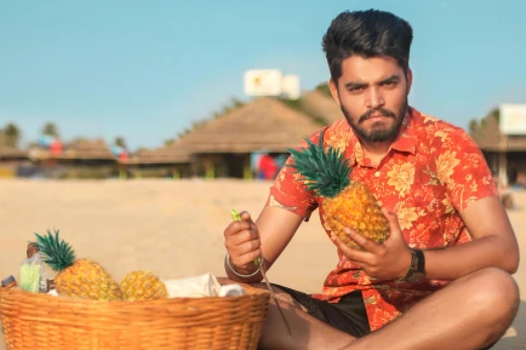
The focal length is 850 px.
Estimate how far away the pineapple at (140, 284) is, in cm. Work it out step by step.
Endpoints: (119, 287), (164, 283)
Real span ≈ 17.9 cm
Span in the image = √((164 - 119)² + (287 - 283)²) = 45 px
Depth = focal length × real span / span in the image = 850 × 17.9 / 45 = 338.1 cm
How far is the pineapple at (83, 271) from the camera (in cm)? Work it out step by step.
Endpoints: (35, 234), (117, 300)
Real span ≈ 41.4 cm
Span in the image = √((117 - 35)² + (300 - 234)²) = 105 px
Depth = focal length × real span / span in the image = 850 × 41.4 / 105 = 335.1 cm
